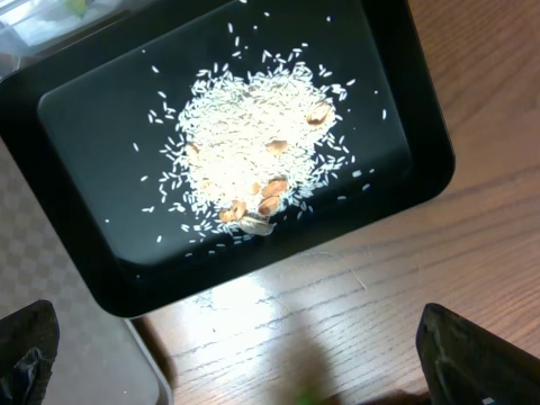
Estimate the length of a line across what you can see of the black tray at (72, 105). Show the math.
True span ≈ 27.2 cm
Edges: (40, 204), (420, 49)
Span in the image = √((420 − 40)² + (204 − 49)²) = 410 px
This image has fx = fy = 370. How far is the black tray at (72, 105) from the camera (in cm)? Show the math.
Distance from the camera = focal length × true span / span in the image = 370 × 27.2 / 410 = 24.5 cm
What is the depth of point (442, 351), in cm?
7.7
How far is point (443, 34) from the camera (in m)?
0.258
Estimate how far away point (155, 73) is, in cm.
26.5
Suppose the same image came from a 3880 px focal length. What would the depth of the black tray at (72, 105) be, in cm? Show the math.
Distance from the camera = focal length × true span / span in the image = 3880 × 27.2 / 410 = 257.4 cm
